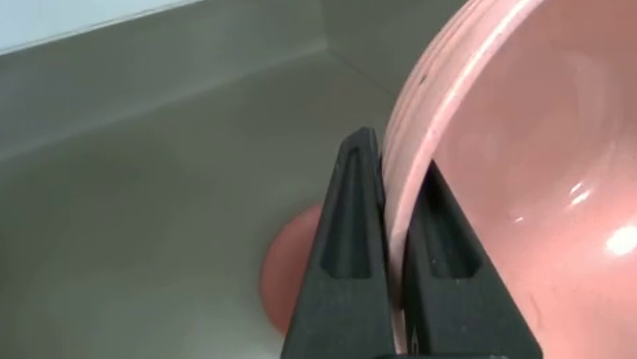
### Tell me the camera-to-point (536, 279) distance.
The camera is separated from point (536, 279) by 16 centimetres.

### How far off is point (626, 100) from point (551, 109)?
A string stretched from point (551, 109) to point (626, 100) would measure 3 centimetres.

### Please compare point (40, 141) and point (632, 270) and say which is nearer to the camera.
Of point (632, 270) and point (40, 141), the one nearer the lens is point (632, 270).

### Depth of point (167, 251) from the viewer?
Along the camera's viewing axis, point (167, 251) is 44 centimetres out.

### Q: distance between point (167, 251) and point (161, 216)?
The 3D distance between point (167, 251) and point (161, 216) comes to 5 centimetres.

